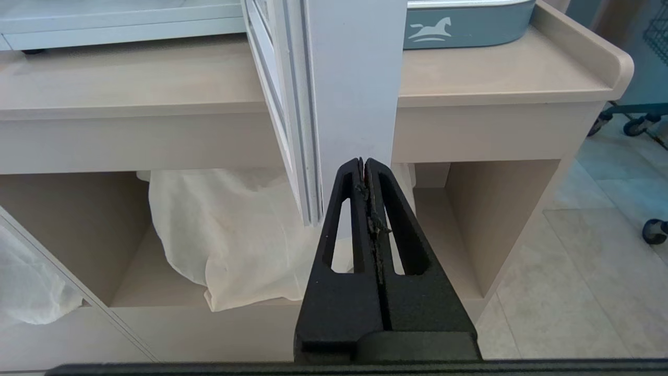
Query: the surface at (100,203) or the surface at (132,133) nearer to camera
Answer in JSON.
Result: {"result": "surface at (132,133)"}
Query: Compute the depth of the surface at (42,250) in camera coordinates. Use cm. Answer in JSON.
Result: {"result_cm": 58.2}
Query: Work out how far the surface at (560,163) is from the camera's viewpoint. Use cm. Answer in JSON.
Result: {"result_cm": 45.1}
